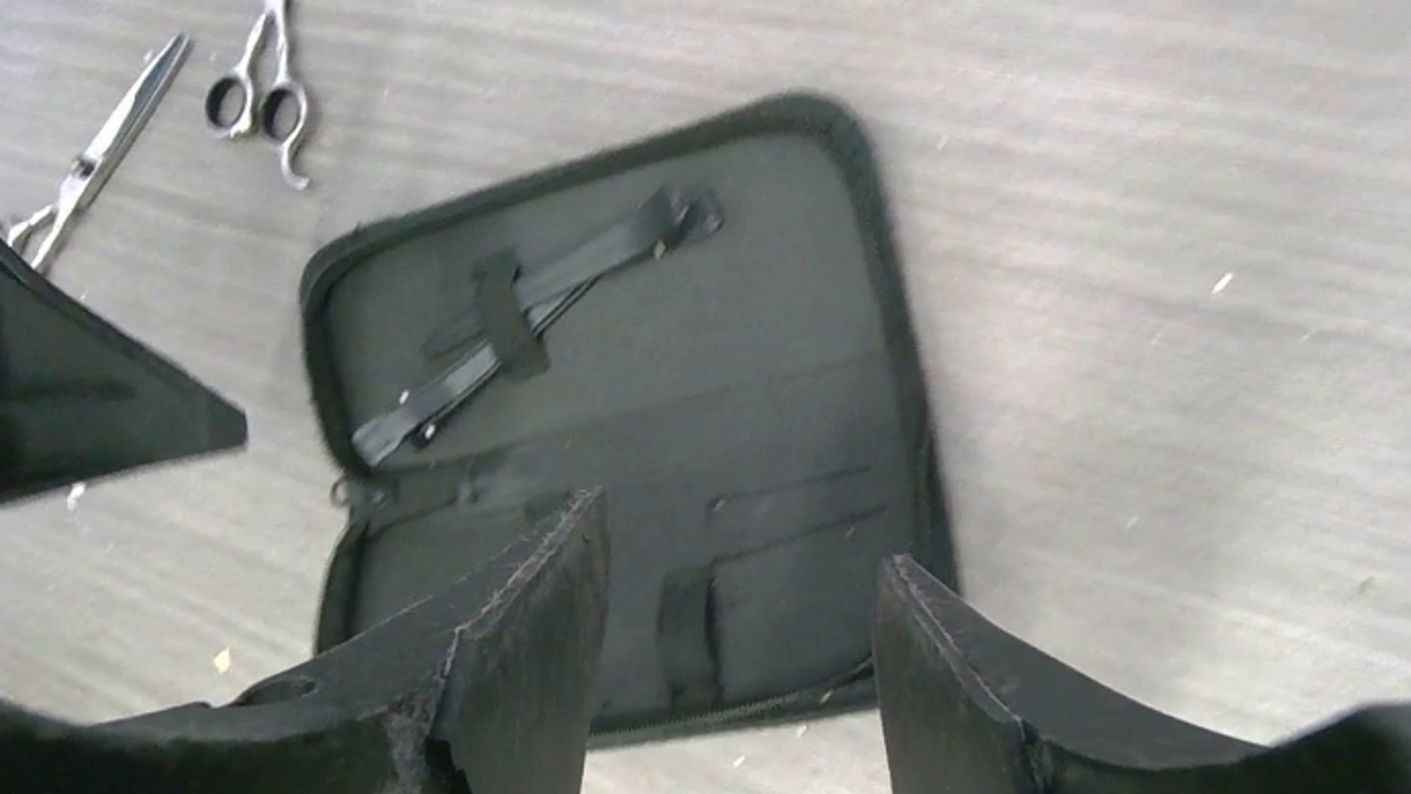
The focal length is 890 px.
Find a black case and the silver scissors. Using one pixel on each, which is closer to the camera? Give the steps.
Black case: at (713, 394), depth ≈ 28.3 cm
Silver scissors: at (262, 111), depth ≈ 35.4 cm
Depths: 28.3 < 35.4
Answer: black case
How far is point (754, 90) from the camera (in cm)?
29.5
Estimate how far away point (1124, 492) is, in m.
0.26
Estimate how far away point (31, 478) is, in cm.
22.2
